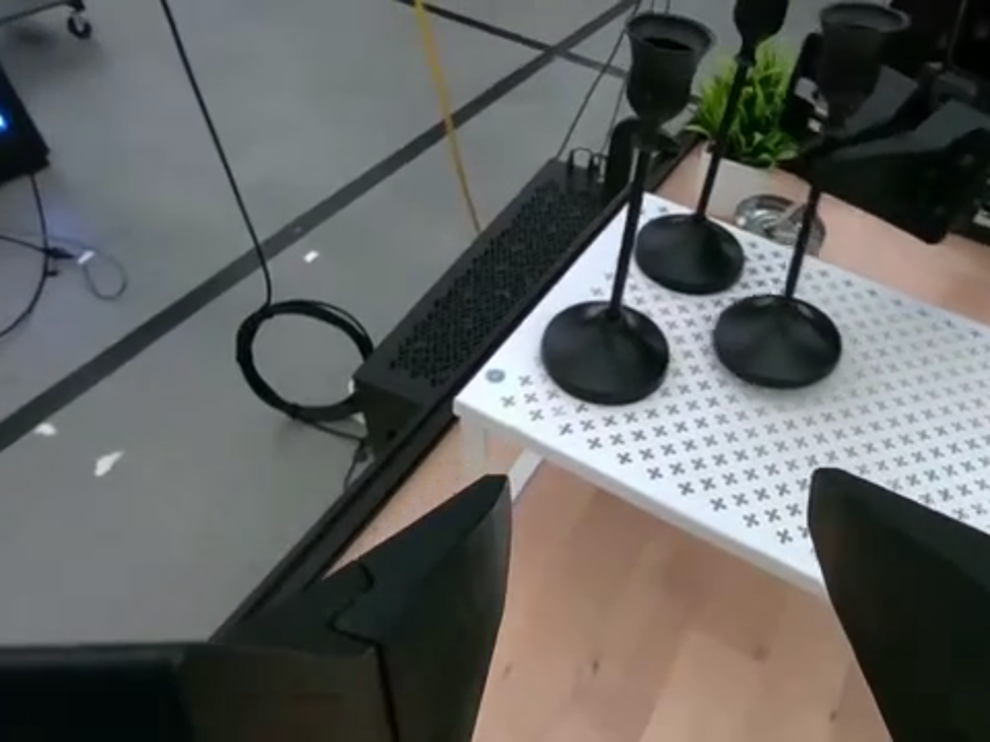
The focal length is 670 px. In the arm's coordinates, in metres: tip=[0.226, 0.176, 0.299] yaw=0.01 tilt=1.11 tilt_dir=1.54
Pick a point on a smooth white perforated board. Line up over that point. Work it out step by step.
Smooth white perforated board: pixel (955, 413)
Going straight down, the gripper lands: below the picture
Error right in the picture ≈ 0.199 m
Error up in the picture ≈ 0.171 m
Picture right, in the arm's axes = (cos(yaw), sin(yaw)) = (cos(0.01), sin(0.01)) = (1.000, 0.010)
Picture up, in the arm's axes = (-sin(yaw), cos(yaw)) = (-0.010, 1.000)
Move = error right · picture right + error up · picture up = 0.199 · (1.000, 0.010) + 0.171 · (-0.010, 1.000) = (0.197, 0.173) m
New position = tip + move = (0.226, 0.176) + (0.197, 0.173) = (0.423, 0.349) m
Distance to move = √(0.197² + 0.173²) = 0.262 m
Already lined up (within 0.02 m)? 0.262 ≥ 0.02, so no
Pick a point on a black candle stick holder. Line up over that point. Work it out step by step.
Black candle stick holder: pixel (603, 341)
Going straight down, the gripper lands: below the picture
Error right in the picture ≈ 0.006 m
Error up in the picture ≈ 0.185 m
Picture right, in the arm's axes = (cos(yaw), sin(yaw)) = (cos(0.01), sin(0.01)) = (1.000, 0.010)
Picture up, in the arm's axes = (-sin(yaw), cos(yaw)) = (-0.010, 1.000)
Move = error right · picture right + error up · picture up = 0.006 · (1.000, 0.010) + 0.185 · (-0.010, 1.000) = (0.004, 0.185) m
New position = tip + move = (0.226, 0.176) + (0.004, 0.185) = (0.230, 0.361) m
Distance to move = √(0.004² + 0.185²) = 0.185 m
Already lined up (within 0.02 m)? 0.185 ≥ 0.02, so no
